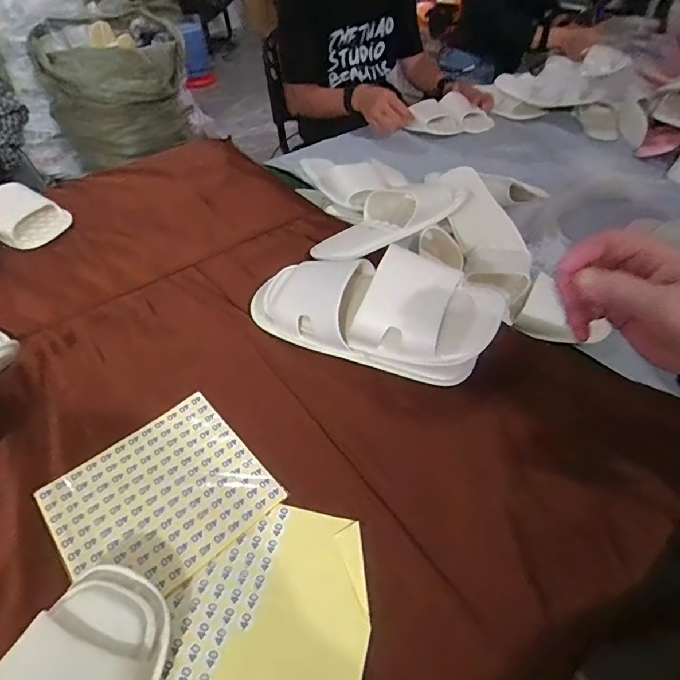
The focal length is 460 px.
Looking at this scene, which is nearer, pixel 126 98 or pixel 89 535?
pixel 89 535

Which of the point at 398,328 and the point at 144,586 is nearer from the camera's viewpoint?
the point at 144,586

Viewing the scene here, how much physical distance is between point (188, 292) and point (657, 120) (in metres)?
1.186

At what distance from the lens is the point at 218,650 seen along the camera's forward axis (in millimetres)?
330

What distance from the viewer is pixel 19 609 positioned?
13.94 inches

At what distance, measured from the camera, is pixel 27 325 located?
58.3 centimetres

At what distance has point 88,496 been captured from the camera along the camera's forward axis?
414 millimetres

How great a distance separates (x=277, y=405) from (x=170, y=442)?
0.111 m

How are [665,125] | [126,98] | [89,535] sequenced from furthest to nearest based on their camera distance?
[126,98] > [665,125] > [89,535]

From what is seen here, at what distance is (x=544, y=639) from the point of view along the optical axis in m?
0.329

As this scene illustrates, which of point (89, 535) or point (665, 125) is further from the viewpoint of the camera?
point (665, 125)

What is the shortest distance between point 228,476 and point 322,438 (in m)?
0.094

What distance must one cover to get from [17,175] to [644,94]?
146.4 centimetres

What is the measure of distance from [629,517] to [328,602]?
10.26 inches

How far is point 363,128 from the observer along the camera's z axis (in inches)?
48.83

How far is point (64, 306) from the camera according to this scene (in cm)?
60.7

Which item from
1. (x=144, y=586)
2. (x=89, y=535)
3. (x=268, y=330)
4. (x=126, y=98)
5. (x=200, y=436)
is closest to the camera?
(x=144, y=586)

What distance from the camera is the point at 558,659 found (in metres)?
0.321

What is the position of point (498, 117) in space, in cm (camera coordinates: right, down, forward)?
(46.5, -65.3, 134.1)

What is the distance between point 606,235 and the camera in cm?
32.6

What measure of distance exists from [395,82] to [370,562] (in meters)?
1.819

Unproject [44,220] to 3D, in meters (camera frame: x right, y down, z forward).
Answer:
(-0.470, -0.190, 0.726)

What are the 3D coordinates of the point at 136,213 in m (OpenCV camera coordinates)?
(-0.339, -0.212, 0.763)
